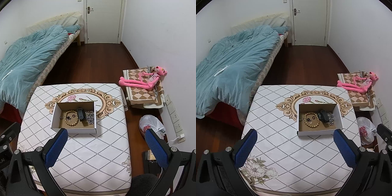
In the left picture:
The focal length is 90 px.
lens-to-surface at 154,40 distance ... 759 millimetres
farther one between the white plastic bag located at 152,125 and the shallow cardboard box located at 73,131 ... the white plastic bag
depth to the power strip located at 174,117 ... 569 millimetres
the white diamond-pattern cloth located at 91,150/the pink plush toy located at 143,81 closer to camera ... the white diamond-pattern cloth
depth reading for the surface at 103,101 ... 479 millimetres
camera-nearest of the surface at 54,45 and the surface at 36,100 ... the surface at 36,100
